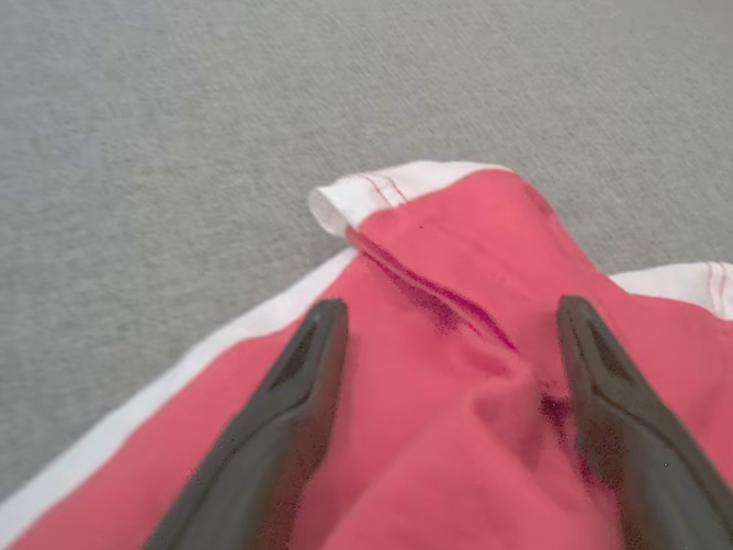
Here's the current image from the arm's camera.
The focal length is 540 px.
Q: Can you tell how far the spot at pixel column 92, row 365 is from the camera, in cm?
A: 12.8 cm.
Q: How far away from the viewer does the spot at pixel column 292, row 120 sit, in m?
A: 0.177 m.
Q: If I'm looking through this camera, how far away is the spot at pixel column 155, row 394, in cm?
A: 12.6 cm.
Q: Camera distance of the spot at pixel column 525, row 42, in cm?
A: 23.6 cm.
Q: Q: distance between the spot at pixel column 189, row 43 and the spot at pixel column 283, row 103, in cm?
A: 3.9 cm.
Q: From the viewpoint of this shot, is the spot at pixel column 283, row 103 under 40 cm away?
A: Yes.
